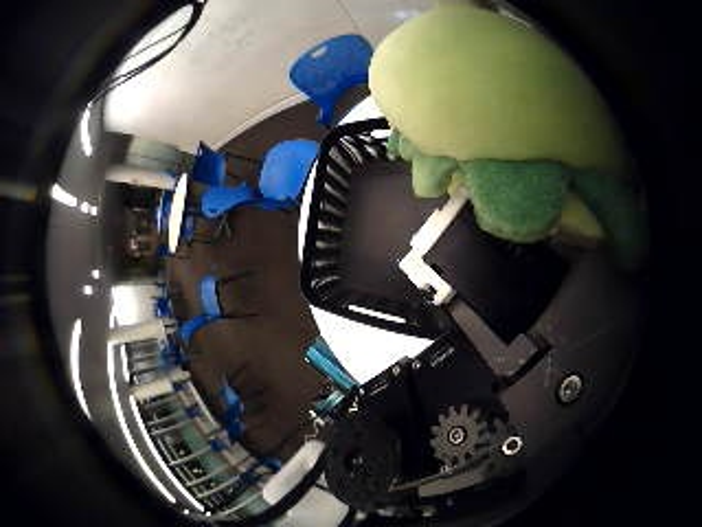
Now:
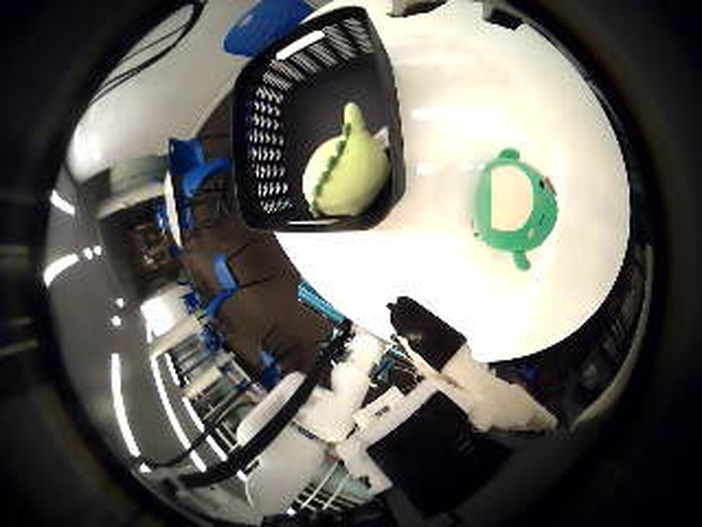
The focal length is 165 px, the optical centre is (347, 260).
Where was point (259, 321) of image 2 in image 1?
[230, 354]
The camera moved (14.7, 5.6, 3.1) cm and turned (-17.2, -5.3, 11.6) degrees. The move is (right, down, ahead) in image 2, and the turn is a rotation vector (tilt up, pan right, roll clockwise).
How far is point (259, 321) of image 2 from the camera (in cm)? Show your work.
Match in image 1: (230, 354)
Lens distortion: too large to triangulate
Estimated depth ~ 269.6 cm
